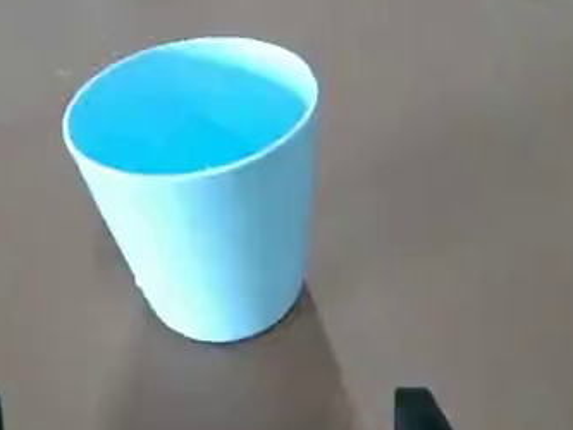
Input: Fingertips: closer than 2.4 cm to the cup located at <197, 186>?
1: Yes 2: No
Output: 2
